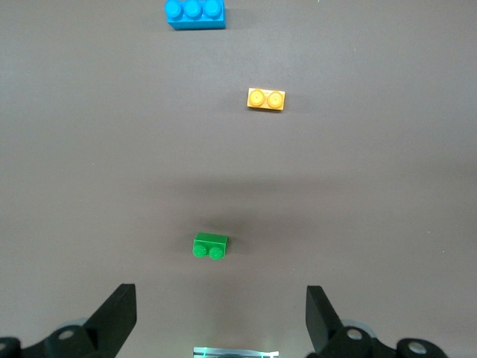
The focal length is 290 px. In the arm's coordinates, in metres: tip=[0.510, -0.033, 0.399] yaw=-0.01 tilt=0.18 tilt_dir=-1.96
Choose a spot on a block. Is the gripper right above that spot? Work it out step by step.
Block: pixel (191, 14)
Spot straight below the gripper: (249, 160)
Gap right in the image: about -0.089 m
Gap up in the image: about 0.246 m
Image right, in the arm's axes = (cos(yaw), sin(yaw)) = (cos(-0.01), sin(-0.01)) = (1.000, -0.010)
Image up, in the arm's axes = (-sin(yaw), cos(yaw)) = (0.010, 1.000)
Move = gap right * image right + gap up * image up = -0.089 * (1.000, -0.010) + 0.246 * (0.010, 1.000) = (-0.087, 0.247) m
New position = tip + move = (0.510, -0.033) + (-0.087, 0.247) = (0.423, 0.214) m
Distance to move = sqrt((-0.087)^2 + 0.247^2) = 0.262 m
Lined up (within 0.02 m)? 0.262 >= 0.02, so no
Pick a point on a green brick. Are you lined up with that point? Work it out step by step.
Green brick: pixel (207, 244)
Spot straight below the gripper: (249, 160)
Gap right in the image: about -0.081 m
Gap up in the image: about -0.155 m
Image right, in the arm's axes = (cos(yaw), sin(yaw)) = (cos(-0.01), sin(-0.01)) = (1.000, -0.010)
Image up, in the arm's axes = (-sin(yaw), cos(yaw)) = (0.010, 1.000)
Move = gap right * image right + gap up * image up = -0.081 * (1.000, -0.010) + (-0.155) * (0.010, 1.000) = (-0.083, -0.154) m
New position = tip + move = (0.510, -0.033) + (-0.083, -0.154) = (0.427, -0.187) m
Distance to move = sqrt((-0.083)^2 + (-0.154)^2) = 0.175 m
Lined up (within 0.02 m)? 0.175 >= 0.02, so no
